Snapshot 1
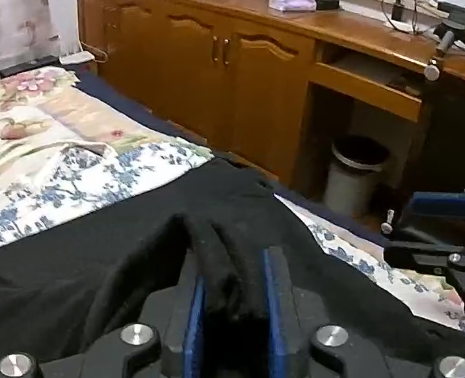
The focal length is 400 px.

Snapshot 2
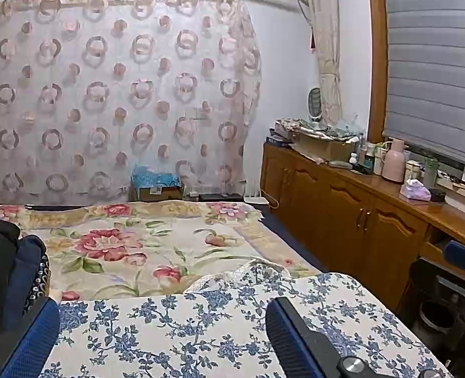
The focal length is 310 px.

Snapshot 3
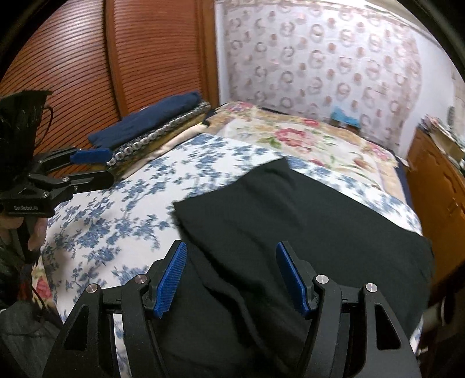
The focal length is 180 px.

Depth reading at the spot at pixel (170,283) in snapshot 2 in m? 0.88 m
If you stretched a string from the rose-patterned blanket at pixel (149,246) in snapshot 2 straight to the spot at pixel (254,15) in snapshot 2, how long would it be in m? 1.87 m
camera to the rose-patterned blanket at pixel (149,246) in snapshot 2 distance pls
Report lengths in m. 1.11 m
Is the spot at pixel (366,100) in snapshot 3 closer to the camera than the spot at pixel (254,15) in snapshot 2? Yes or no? Yes
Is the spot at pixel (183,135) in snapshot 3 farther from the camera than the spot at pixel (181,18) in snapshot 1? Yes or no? No
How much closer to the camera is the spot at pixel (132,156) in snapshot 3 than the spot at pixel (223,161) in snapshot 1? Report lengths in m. 0.15 m
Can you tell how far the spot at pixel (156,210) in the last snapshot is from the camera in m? 0.23 m
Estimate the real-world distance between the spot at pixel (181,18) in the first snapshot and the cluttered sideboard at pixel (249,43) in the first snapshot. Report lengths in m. 0.35 m
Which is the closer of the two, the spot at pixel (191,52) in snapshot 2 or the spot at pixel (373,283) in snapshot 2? The spot at pixel (373,283) in snapshot 2
